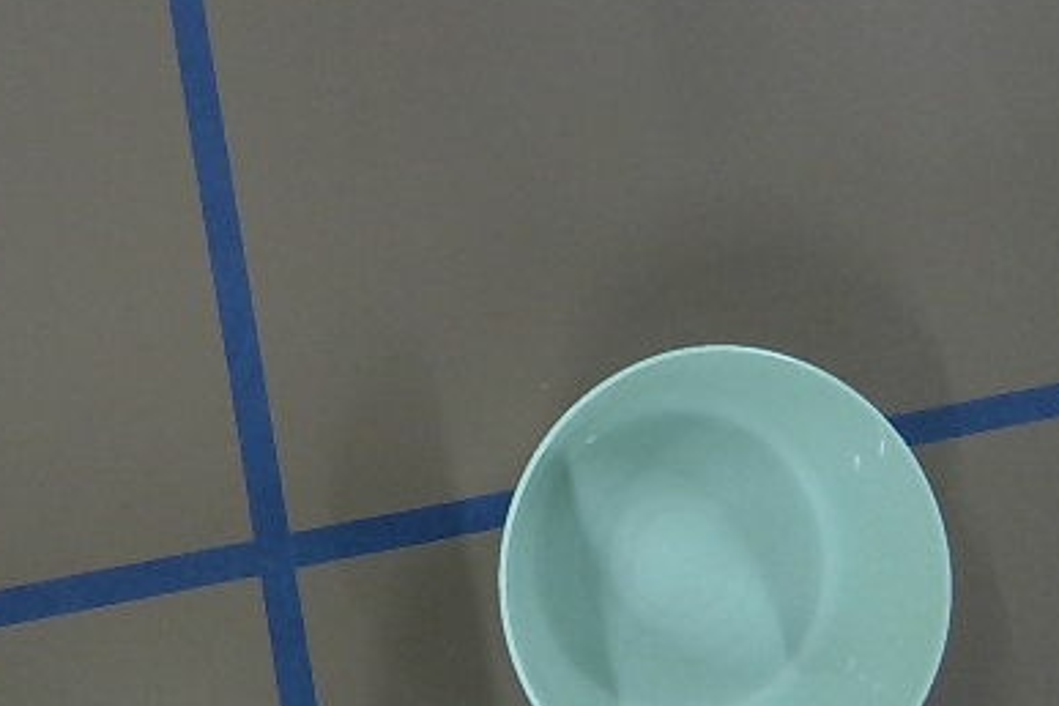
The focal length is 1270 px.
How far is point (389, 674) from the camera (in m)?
0.360
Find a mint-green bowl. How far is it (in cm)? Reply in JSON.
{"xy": [726, 556], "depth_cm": 37.4}
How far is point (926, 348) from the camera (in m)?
0.388
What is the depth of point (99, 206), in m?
0.367
